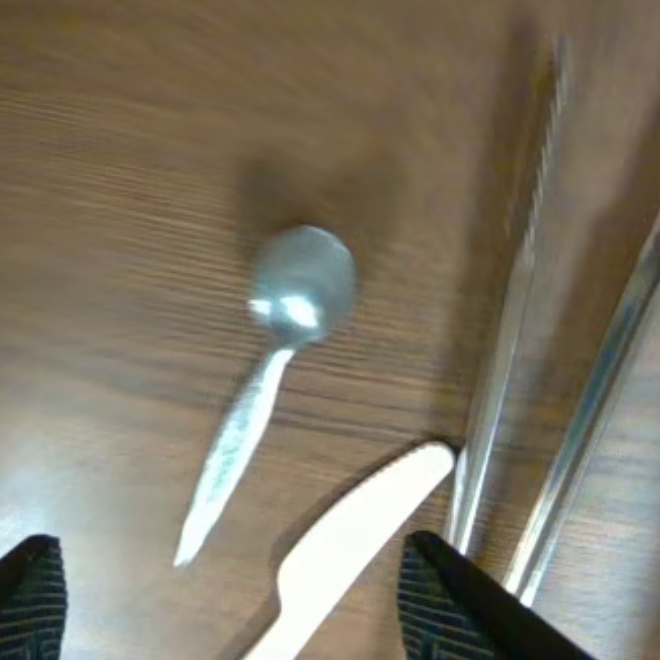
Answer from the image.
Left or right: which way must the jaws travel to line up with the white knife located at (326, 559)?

right

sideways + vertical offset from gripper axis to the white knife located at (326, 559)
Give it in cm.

3.1 to the right, 9.1 down

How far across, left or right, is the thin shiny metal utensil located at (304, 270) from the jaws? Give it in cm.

1.9 to the right

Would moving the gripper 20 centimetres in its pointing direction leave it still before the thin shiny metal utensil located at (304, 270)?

no

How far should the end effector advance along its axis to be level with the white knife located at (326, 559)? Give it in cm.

9.2

